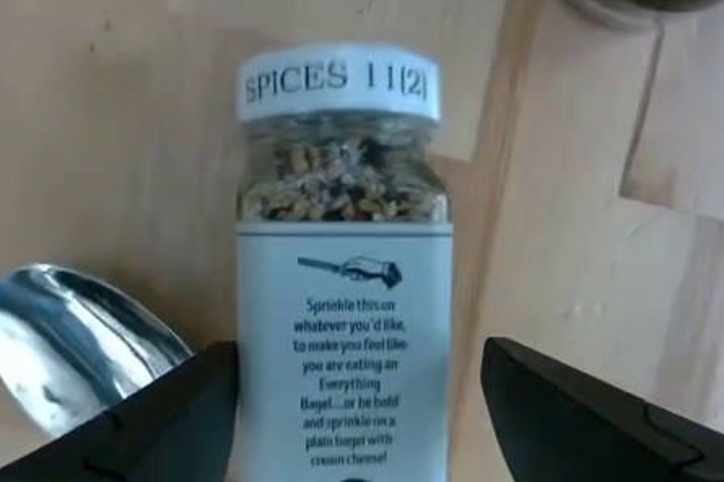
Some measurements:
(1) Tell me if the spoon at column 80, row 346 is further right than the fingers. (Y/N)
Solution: N
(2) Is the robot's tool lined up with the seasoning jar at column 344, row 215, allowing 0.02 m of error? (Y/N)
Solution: N
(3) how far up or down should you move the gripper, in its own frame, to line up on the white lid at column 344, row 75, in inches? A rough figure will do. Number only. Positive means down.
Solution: -2
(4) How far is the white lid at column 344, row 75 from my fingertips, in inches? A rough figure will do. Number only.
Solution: 2
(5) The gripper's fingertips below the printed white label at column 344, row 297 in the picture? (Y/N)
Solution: Y
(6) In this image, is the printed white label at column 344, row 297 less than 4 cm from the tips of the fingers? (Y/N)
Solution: Y
